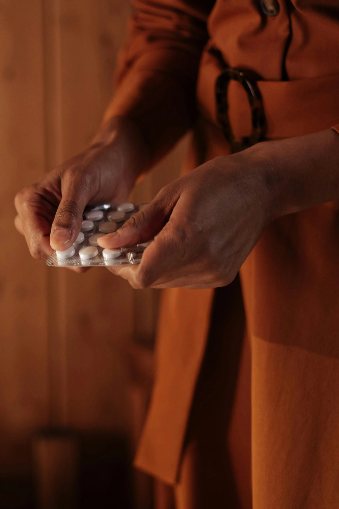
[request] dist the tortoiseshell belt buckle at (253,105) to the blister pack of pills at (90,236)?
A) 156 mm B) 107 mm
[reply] A
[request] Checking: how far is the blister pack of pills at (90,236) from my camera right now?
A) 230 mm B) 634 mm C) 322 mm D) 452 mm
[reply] D
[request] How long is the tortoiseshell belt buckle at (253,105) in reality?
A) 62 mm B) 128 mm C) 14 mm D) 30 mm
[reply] A
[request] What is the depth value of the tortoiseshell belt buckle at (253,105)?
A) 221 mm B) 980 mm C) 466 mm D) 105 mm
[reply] C
